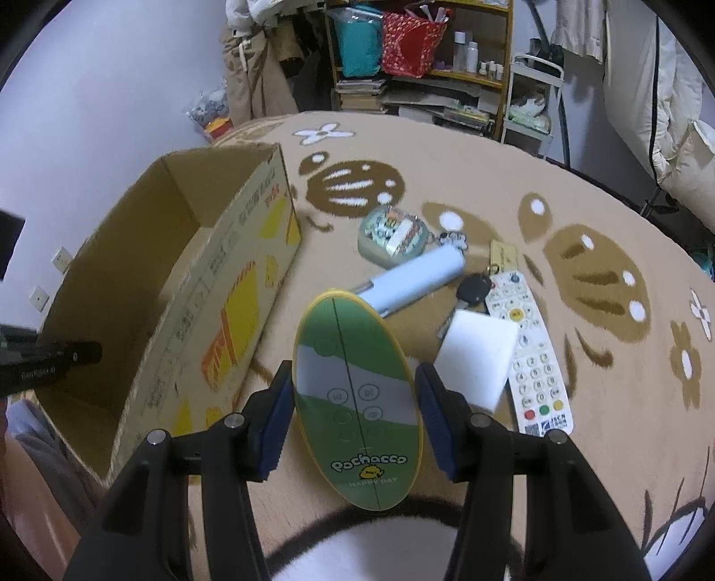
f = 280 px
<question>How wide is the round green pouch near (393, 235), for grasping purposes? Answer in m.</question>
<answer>0.058 m.</answer>
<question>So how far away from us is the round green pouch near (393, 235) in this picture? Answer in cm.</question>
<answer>22.6 cm.</answer>
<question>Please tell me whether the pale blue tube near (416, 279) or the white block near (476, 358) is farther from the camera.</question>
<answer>The pale blue tube.</answer>
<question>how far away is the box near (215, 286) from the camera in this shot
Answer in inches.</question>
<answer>5.5 in.</answer>
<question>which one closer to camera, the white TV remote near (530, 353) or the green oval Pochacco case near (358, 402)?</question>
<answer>The green oval Pochacco case.</answer>
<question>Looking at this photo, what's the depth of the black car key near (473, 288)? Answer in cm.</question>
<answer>21.3 cm.</answer>
